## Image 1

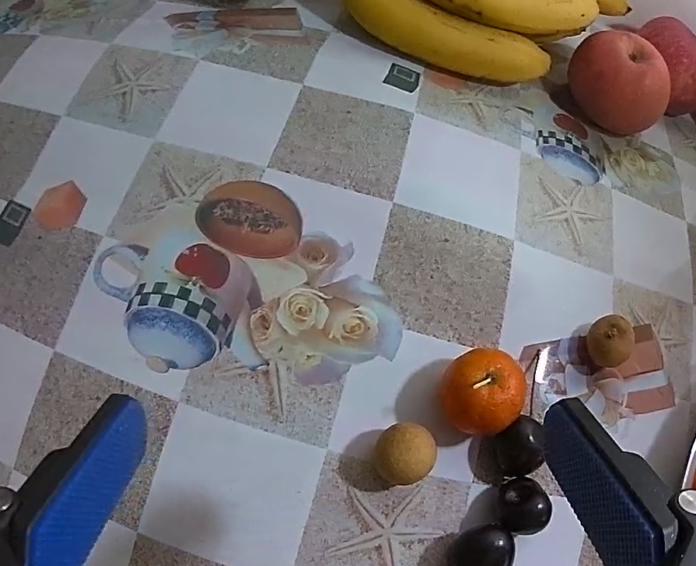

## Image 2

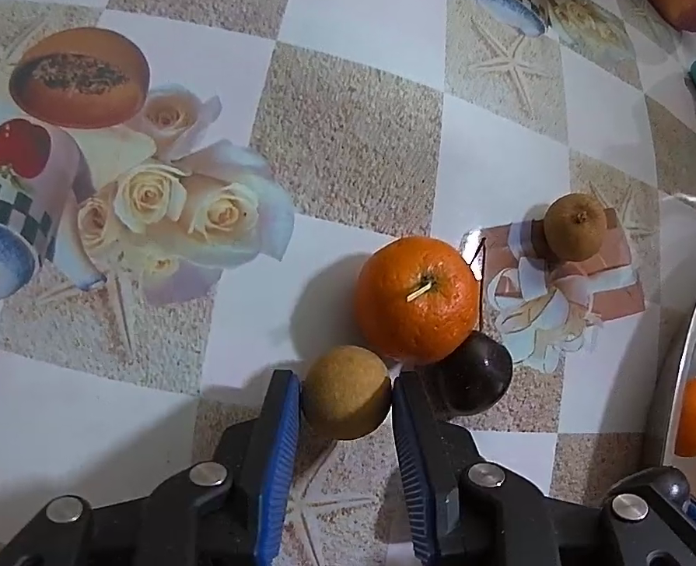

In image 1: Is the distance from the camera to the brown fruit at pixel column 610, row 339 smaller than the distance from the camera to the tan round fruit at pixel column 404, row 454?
No.
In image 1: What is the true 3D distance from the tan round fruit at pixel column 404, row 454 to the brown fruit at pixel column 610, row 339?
Approximately 11.5 cm.
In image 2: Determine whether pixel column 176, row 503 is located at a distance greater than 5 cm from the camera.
Yes.
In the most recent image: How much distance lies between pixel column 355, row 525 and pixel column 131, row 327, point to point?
Approximately 9.4 cm.
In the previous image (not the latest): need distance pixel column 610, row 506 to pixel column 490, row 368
Approximately 11.2 cm.
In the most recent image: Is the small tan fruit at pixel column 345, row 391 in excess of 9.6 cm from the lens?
Yes.
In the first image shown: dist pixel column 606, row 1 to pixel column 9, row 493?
Approximately 39.8 cm.
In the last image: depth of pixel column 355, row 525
Approximately 14.2 cm.
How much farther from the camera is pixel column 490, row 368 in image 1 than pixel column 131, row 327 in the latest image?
5.7 cm.
